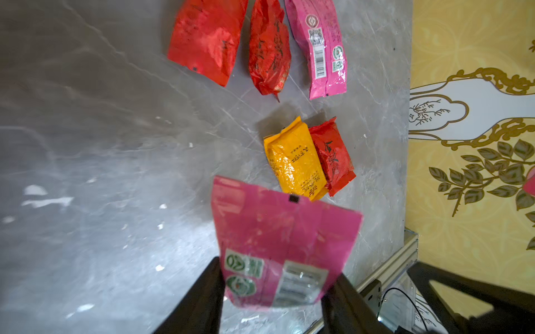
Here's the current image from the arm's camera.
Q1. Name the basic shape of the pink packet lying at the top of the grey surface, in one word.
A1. Rectangle

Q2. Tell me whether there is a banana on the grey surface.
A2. No, there isn't.

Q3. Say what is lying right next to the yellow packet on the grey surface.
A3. A small red packet is lying right next to the yellow packet.

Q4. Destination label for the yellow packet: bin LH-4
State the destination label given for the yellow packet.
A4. The yellow packet's destination label is bin LH-4.

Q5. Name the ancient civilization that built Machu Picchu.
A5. The Inca

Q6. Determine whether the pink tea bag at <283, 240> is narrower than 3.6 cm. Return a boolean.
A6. false

